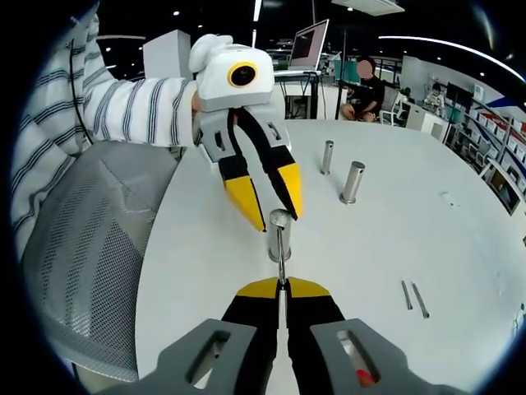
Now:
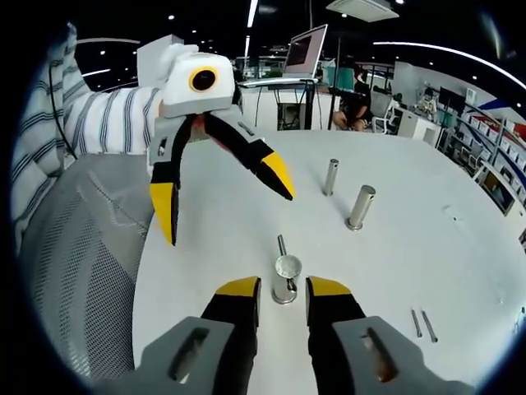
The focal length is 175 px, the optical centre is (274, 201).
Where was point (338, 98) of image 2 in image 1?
[345, 91]
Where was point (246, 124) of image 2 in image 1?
moved
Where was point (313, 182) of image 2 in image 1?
[312, 163]
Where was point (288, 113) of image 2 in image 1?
[296, 105]
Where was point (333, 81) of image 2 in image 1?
[339, 74]
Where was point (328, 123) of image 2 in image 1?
[335, 114]
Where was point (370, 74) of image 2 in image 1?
[378, 68]
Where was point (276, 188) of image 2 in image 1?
moved
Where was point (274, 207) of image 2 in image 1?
hidden
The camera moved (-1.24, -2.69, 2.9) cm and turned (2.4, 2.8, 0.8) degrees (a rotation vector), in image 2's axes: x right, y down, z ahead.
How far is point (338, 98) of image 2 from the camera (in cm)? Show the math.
Same point in image 1: (345, 91)
Lens distortion: too large to triangulate
Estimated depth ≈ 169.2 cm
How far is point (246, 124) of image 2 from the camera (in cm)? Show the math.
Same point in image 1: it moved, so can't triangulate
Estimated depth ≈ 17.8 cm
